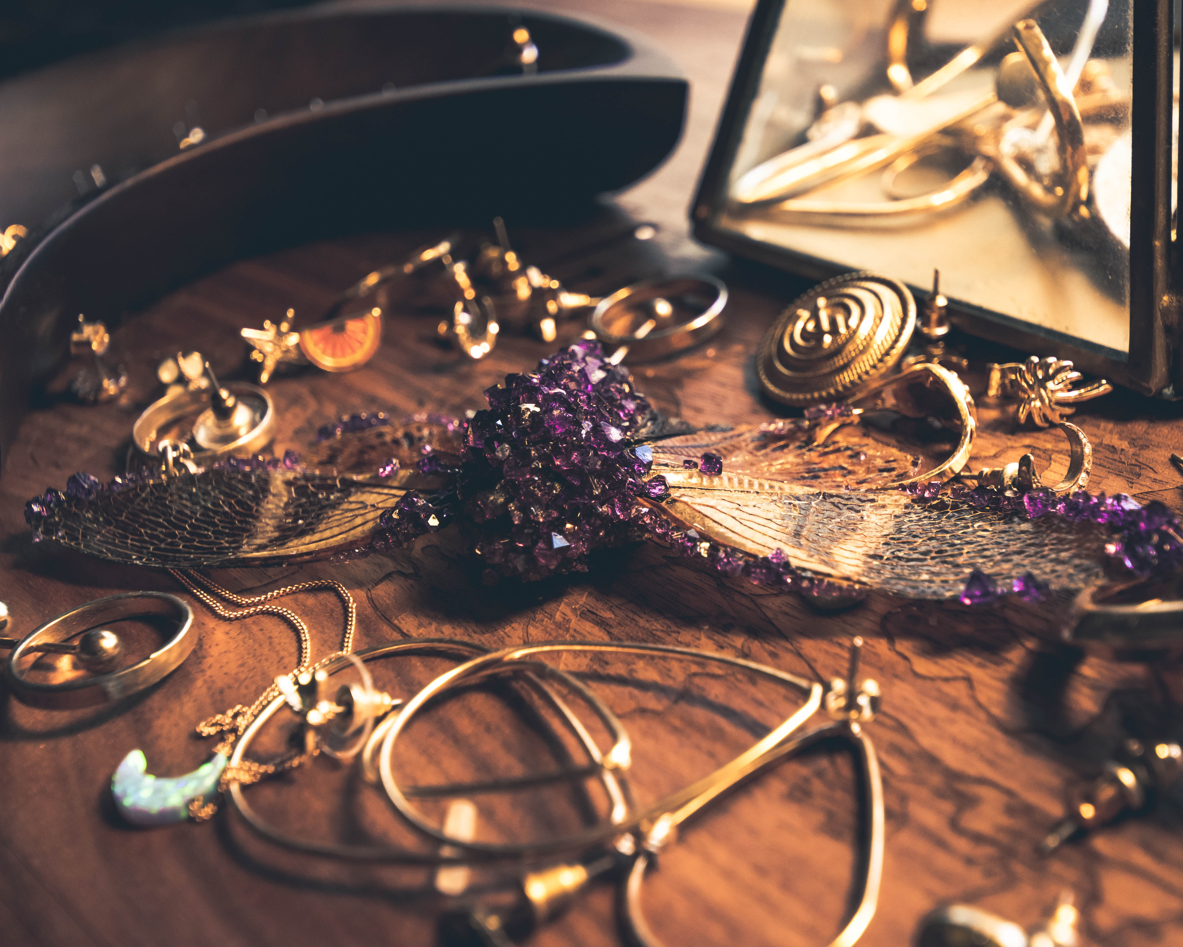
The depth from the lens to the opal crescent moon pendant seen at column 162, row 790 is 14 centimetres.
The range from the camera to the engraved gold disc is 18 centimetres.
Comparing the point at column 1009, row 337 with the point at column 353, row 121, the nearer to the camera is the point at column 1009, row 337.
